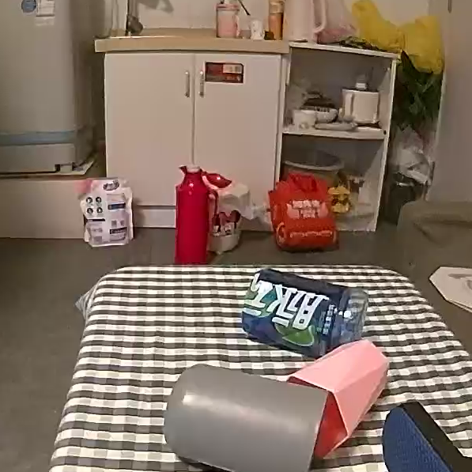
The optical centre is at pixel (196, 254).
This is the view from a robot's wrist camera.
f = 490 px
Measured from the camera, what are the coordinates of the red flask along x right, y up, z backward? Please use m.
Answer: (0.034, 0.171, -1.676)
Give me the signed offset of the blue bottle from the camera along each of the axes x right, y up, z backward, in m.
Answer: (0.110, -0.040, -0.433)
